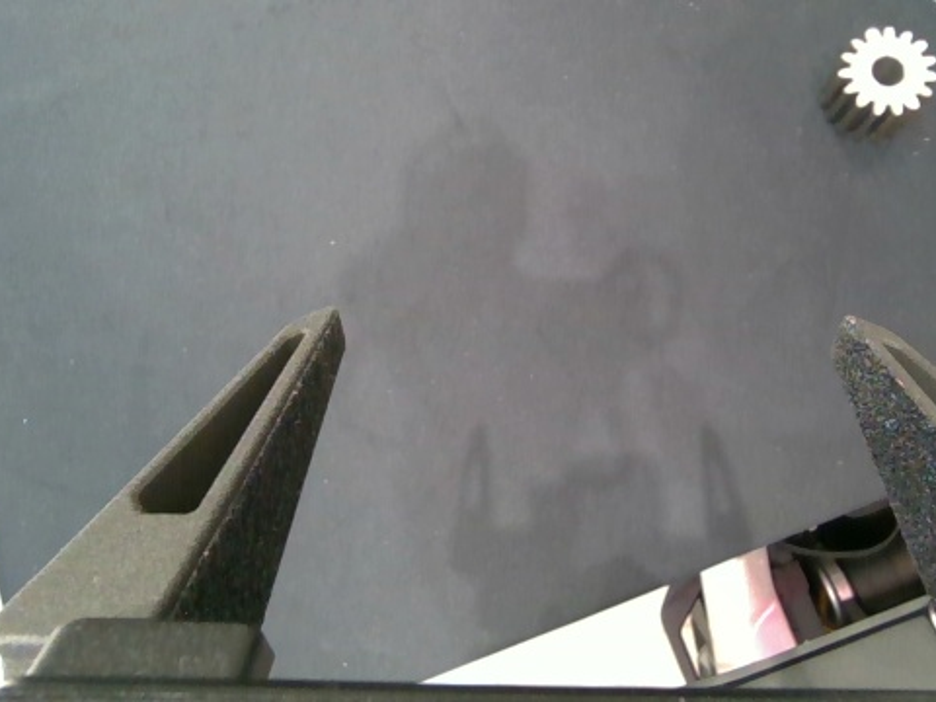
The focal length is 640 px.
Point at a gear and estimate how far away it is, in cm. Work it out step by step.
Position in the image: (872, 94)
Endpoints: (842, 59), (917, 106)
Span in pixels = sqrt((917 - 842)^2 + (106 - 59)^2) = 89 px
Real span ≈ 3.9 cm
Distance from the camera = focal length * real span / span in pixels = 640 * 3.9 / 89 = 28.0 cm
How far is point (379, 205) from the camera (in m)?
0.320
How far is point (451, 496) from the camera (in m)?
0.301
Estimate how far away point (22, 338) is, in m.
0.325
